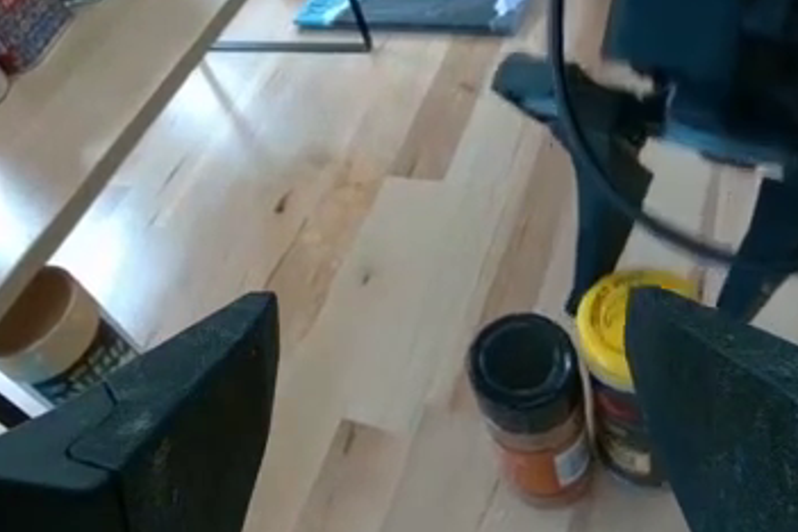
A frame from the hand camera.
**Would the black lid seen at [524, 378] make it through a 0.8 inches-wide passage?**
No

**the depth at the black lid seen at [524, 378]? I need it in inches. Answer in a sentence.**
The distance from the camera to the black lid seen at [524, 378] is 11.4 inches.

